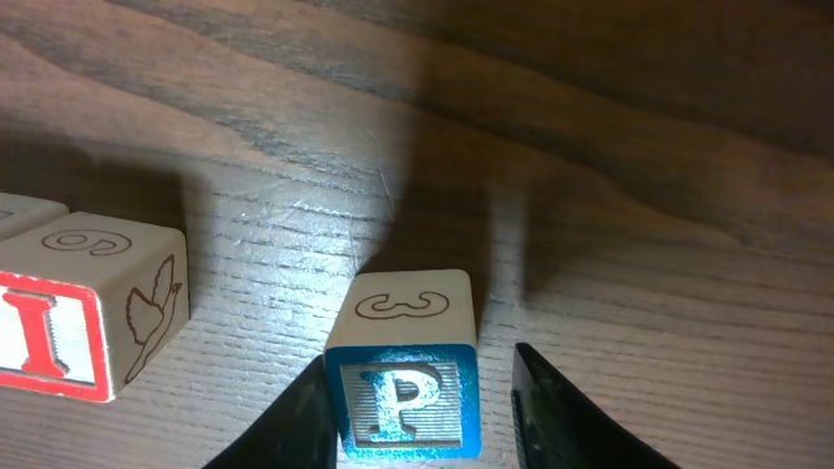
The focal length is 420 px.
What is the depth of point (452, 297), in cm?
9.5
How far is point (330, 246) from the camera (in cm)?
10.6
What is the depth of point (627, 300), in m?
0.11
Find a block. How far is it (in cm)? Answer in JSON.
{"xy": [94, 272], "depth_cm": 8.4}
